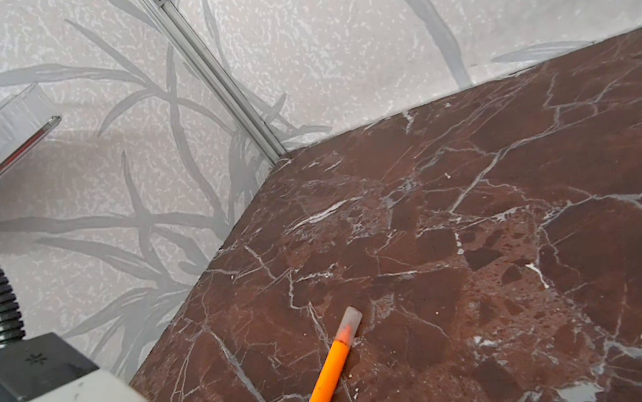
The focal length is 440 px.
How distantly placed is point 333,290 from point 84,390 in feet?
1.27

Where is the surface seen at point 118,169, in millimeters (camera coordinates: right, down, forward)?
(-347, -50, 698)

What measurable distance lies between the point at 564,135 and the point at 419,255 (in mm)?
162

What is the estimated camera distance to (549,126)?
0.47 metres

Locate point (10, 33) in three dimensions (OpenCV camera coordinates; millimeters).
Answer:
(-477, -243, 600)

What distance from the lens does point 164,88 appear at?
774mm

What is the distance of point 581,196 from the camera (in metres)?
0.39

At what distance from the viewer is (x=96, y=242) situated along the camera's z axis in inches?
25.88

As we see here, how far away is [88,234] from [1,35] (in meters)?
0.31

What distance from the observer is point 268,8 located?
70.2 centimetres

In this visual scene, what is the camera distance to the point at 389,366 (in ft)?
1.23

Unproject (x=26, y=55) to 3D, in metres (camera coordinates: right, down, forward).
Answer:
(-0.459, -0.213, 0.612)

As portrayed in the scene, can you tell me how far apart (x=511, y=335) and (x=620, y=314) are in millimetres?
61

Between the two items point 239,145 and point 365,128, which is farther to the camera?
point 239,145

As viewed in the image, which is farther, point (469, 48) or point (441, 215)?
point (469, 48)

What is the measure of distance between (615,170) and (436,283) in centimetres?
15.4

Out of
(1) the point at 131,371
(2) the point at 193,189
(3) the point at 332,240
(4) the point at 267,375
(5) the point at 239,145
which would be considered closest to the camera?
(4) the point at 267,375

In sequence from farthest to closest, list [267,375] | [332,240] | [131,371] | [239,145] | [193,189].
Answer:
[239,145], [193,189], [131,371], [332,240], [267,375]

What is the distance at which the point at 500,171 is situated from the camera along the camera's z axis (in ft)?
1.53

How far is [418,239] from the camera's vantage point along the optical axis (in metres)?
0.47

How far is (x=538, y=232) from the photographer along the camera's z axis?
0.39 m

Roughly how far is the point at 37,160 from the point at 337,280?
48.6cm

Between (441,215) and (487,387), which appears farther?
(441,215)
